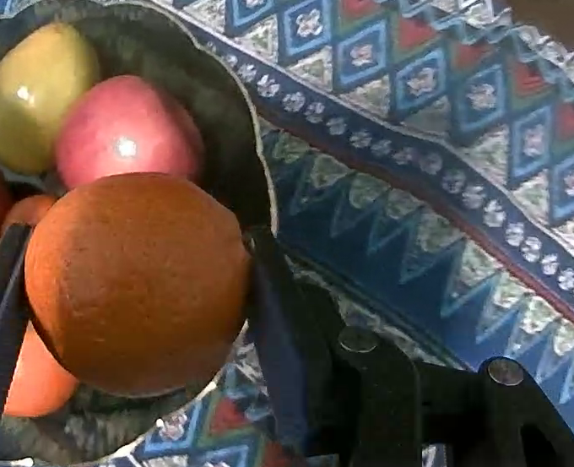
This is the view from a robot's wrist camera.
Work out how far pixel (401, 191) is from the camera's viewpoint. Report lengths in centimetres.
23.1 centimetres.
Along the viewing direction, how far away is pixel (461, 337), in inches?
9.2 inches.
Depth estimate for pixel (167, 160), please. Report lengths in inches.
8.1 inches.
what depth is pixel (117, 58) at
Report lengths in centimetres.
23.9 centimetres.
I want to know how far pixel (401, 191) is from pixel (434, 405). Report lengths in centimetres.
16.1 centimetres.
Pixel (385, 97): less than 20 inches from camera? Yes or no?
Yes.
